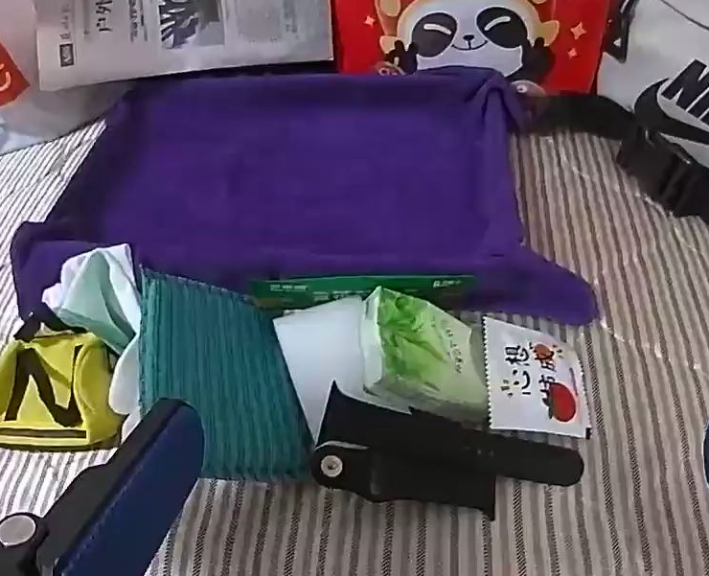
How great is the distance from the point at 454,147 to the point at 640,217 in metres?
0.15

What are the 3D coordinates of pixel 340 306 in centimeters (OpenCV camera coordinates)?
(-0.8, 1.0, 31.7)

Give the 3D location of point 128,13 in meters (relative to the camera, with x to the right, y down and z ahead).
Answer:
(-0.208, -0.232, 0.453)

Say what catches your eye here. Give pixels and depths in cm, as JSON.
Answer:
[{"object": "small printed sachet", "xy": [533, 374], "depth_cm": 29.9}, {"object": "purple towel tray", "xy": [300, 169], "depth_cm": 44.8}, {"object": "black clip", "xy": [432, 457], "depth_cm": 28.1}, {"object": "green tissue pack", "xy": [429, 356], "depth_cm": 28.4}, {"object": "teal cloth", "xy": [217, 380], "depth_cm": 29.3}]

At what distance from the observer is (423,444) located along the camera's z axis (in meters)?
0.28

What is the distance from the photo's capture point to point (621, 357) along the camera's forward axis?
12.61 inches

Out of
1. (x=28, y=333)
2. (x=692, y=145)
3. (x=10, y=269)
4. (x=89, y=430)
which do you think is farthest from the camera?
(x=10, y=269)

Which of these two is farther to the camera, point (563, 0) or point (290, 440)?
point (563, 0)

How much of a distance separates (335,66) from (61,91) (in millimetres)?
266

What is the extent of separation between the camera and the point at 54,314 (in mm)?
323

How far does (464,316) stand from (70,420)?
0.799ft

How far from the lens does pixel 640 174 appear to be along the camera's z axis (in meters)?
0.41

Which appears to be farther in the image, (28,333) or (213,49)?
(213,49)

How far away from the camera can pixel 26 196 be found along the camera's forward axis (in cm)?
47.6

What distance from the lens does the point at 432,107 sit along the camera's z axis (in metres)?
0.47

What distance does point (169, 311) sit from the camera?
0.30 m

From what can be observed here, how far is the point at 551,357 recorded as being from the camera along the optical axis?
31.2cm

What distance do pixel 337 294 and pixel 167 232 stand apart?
16.6cm
